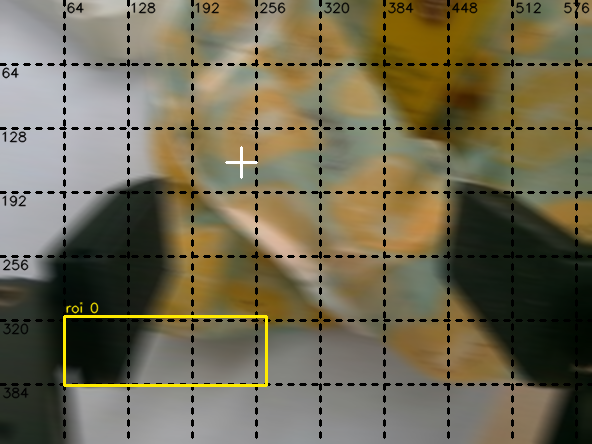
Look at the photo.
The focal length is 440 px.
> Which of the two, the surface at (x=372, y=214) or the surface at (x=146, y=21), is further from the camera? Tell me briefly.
The surface at (x=146, y=21) is deeper.
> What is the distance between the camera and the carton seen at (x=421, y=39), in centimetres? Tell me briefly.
I'd estimate 18.0 centimeters.
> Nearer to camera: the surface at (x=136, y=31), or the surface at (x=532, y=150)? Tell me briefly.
Going with the surface at (x=532, y=150).
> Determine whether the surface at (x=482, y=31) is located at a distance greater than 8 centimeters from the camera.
Yes
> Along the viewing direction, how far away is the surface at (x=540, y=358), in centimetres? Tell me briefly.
About 7.9 centimeters from the camera.
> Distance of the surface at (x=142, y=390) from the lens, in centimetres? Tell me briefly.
I'd say 18.2 centimeters.
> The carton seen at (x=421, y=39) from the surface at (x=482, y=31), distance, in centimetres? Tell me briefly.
I get 3.9 centimeters.
